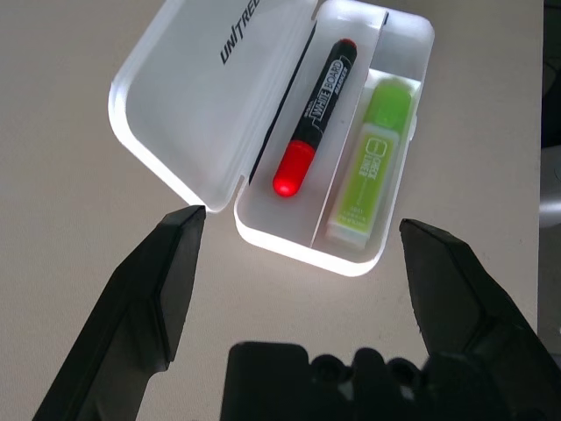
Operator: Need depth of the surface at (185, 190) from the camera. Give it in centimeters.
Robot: Roughly 16.1 cm.
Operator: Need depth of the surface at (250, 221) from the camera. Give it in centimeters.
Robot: Roughly 19.9 cm.
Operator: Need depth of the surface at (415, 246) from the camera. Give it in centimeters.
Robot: Roughly 10.9 cm.
